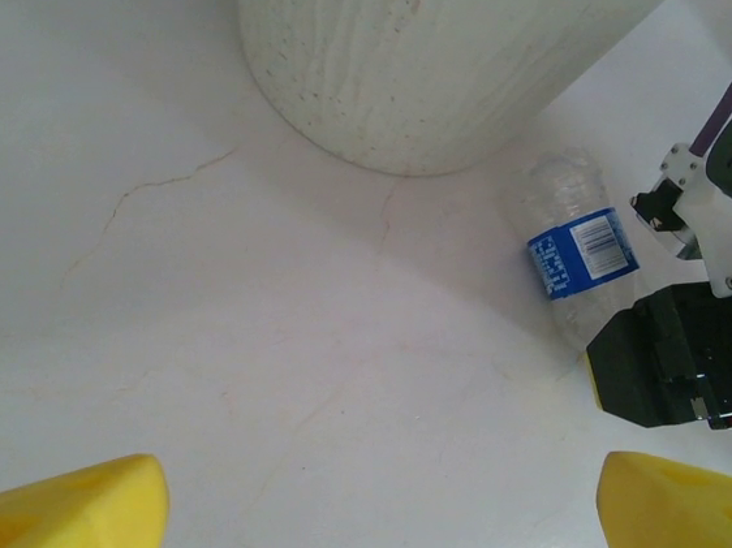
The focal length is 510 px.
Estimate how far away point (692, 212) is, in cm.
24.1
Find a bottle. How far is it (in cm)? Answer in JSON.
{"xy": [568, 224], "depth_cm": 30.3}
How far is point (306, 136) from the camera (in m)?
0.33
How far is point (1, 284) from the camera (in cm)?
26.7
